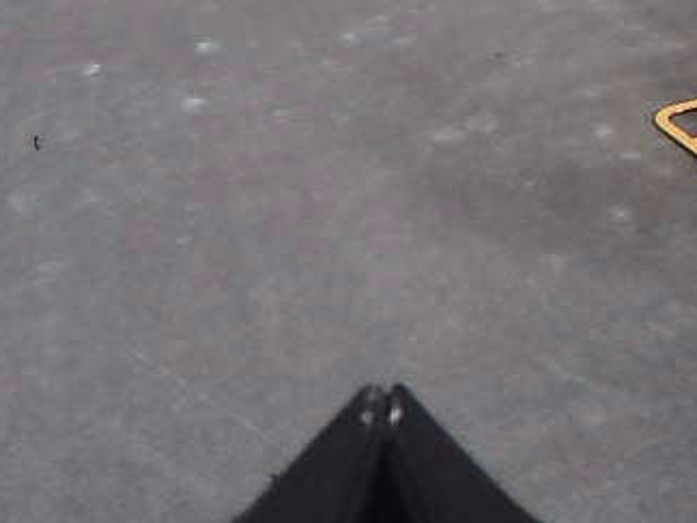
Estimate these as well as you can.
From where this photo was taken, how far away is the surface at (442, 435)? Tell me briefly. I'd estimate 11.3 cm.
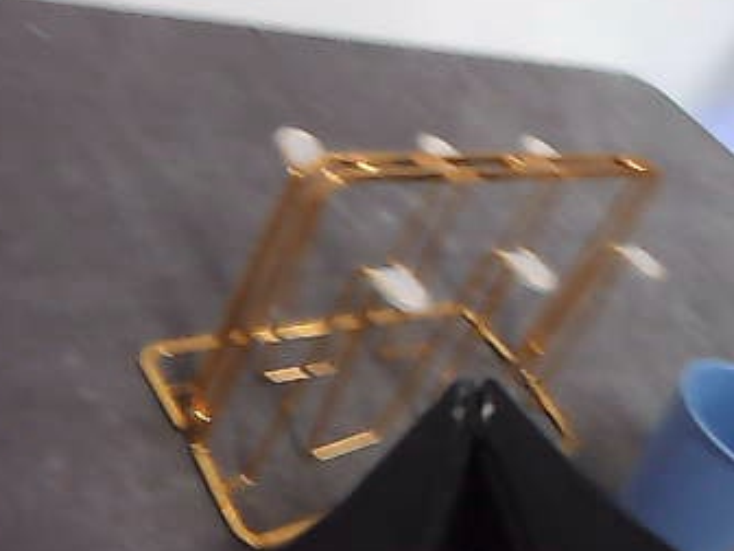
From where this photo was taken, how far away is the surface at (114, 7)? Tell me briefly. I'd estimate 80.1 cm.
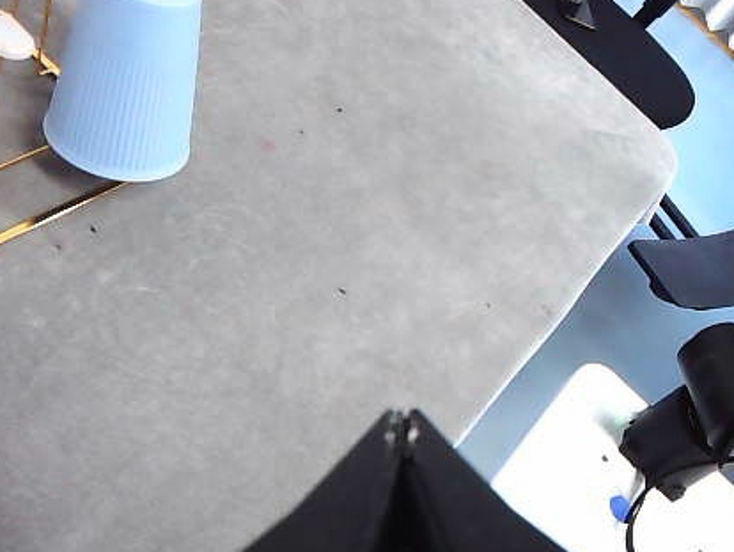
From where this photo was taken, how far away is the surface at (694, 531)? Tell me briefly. I'd estimate 57.2 cm.
